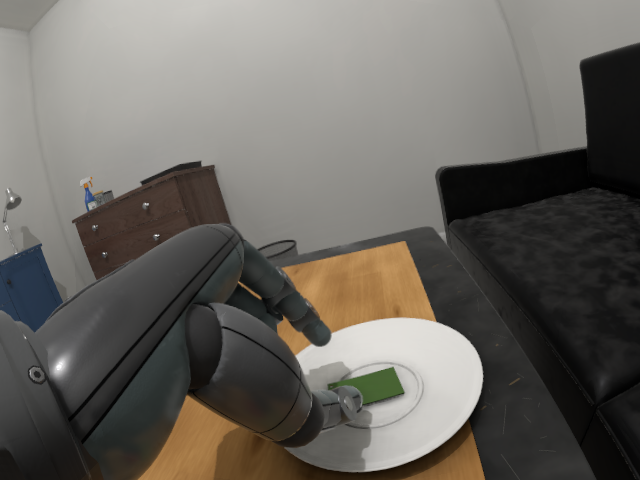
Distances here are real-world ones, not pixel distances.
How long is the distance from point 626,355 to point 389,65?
163.5cm

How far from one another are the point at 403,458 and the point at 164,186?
1522 mm

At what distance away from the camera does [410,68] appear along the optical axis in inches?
57.28

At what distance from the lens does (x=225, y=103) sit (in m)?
1.639

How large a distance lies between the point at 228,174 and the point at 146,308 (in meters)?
1.813

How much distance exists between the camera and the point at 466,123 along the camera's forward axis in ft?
4.918

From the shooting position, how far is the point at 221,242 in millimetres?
119

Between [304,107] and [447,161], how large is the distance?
835 mm

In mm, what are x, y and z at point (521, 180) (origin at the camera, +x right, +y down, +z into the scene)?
(694, -205, 909)

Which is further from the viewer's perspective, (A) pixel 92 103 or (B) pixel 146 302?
(A) pixel 92 103

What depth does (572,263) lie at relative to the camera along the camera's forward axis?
1.553 ft

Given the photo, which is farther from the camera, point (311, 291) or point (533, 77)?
point (533, 77)

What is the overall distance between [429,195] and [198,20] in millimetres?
1755

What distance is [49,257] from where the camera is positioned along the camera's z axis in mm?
1906

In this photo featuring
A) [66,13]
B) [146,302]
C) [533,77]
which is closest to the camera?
[146,302]

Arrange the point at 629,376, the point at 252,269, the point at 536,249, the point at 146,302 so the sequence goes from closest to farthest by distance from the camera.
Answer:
the point at 146,302
the point at 252,269
the point at 629,376
the point at 536,249

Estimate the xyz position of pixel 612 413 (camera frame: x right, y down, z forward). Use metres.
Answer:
(0.322, 0.191, 0.196)

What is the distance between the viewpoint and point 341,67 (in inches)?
59.21

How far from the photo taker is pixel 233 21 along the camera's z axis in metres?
1.479

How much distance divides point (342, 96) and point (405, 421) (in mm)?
1646

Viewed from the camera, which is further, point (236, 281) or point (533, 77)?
point (533, 77)

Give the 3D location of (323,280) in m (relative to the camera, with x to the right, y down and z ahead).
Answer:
(0.005, 0.057, 0.441)

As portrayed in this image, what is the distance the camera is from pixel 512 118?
1.443 m
